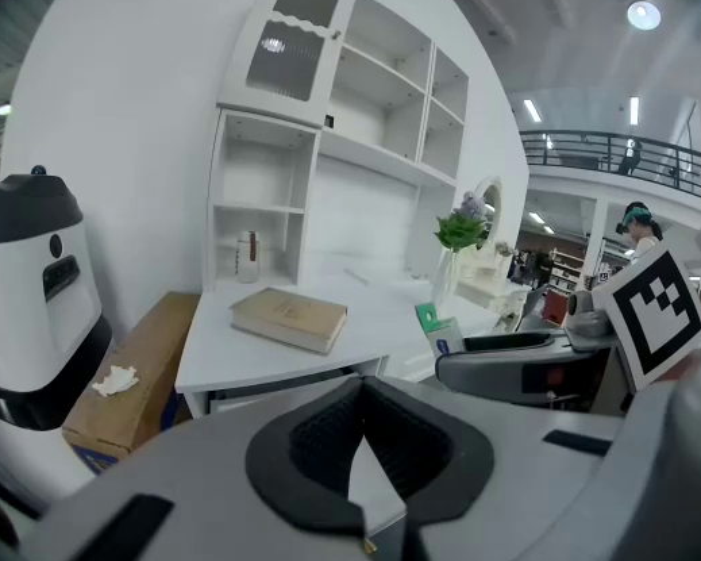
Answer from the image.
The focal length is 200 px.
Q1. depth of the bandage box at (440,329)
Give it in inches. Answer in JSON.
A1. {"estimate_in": 6.0}

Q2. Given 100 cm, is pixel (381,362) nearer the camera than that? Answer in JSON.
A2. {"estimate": true}

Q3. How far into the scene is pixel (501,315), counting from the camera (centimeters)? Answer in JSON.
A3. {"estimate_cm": 126.3}

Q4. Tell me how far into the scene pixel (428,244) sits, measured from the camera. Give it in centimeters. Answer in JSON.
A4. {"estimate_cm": 103.5}

